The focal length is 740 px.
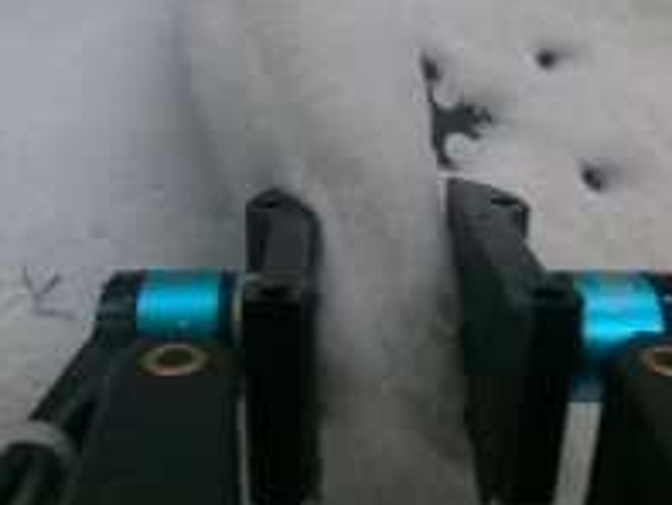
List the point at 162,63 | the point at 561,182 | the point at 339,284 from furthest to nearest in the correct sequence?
1. the point at 162,63
2. the point at 561,182
3. the point at 339,284

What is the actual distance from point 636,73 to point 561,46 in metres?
0.014

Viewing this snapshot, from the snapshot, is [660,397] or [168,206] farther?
[168,206]

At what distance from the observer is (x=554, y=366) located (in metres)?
0.073

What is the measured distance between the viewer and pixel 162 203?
123 millimetres

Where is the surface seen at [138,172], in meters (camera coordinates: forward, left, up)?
(0.125, 0.034, 0.014)

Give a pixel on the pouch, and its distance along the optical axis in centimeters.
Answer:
[612, 87], 12.8 centimeters

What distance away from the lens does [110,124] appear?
12.8 cm

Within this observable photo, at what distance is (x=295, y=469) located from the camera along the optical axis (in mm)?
75

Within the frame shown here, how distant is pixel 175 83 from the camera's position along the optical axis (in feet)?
0.450

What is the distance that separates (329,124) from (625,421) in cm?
5.3

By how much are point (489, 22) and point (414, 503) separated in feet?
0.285

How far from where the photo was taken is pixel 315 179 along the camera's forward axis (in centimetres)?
9.7

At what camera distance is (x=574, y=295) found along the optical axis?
0.074m

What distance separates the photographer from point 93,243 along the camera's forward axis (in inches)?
4.55

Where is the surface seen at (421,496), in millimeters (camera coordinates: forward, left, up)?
(85, -10, -28)

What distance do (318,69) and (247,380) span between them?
48 millimetres

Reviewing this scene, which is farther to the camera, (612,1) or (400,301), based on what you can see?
(612,1)
